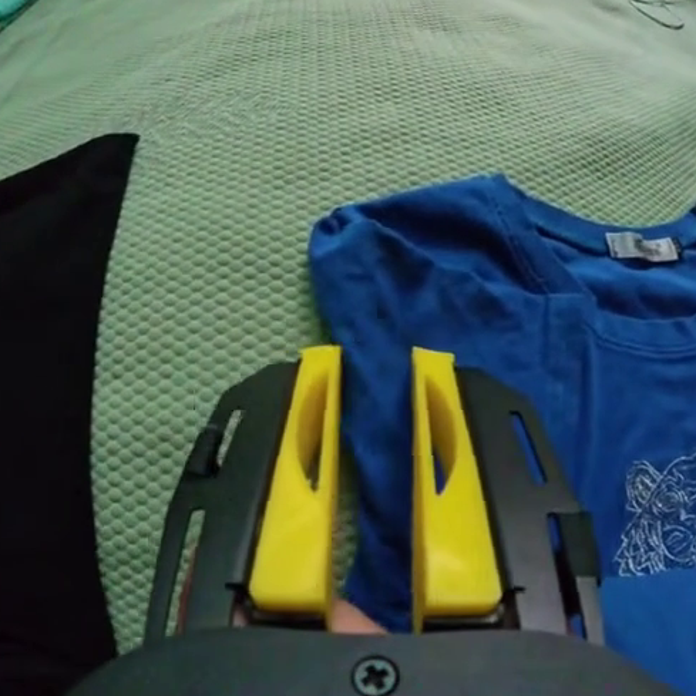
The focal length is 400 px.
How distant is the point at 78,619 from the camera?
154 millimetres

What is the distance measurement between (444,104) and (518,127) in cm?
6.3

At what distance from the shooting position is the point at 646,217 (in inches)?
10.20

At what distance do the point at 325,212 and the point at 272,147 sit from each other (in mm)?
72

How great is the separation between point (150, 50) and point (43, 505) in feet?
1.402

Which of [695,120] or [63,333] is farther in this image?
[695,120]

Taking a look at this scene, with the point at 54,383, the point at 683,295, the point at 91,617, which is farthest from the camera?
the point at 683,295

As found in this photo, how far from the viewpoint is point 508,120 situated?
286 millimetres

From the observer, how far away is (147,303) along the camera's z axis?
216mm

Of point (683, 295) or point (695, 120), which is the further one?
point (695, 120)

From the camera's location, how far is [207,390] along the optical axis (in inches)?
7.91

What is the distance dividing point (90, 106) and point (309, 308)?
313 mm

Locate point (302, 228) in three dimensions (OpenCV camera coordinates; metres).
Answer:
(-0.028, -0.072, 0.236)

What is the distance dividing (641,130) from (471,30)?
0.690 feet

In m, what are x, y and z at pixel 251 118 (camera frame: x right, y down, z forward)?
(-0.075, -0.172, 0.272)

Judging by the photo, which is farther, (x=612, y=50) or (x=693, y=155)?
(x=612, y=50)

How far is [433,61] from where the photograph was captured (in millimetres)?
311

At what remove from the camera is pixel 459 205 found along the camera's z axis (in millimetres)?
233

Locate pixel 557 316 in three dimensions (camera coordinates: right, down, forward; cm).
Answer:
(12.5, -2.0, 22.0)

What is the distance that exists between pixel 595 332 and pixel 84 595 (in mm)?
331

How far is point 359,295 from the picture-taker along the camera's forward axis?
0.672 ft

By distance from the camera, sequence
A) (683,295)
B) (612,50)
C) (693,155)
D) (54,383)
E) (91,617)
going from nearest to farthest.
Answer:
1. (91,617)
2. (54,383)
3. (683,295)
4. (693,155)
5. (612,50)

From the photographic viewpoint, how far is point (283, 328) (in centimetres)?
21.4
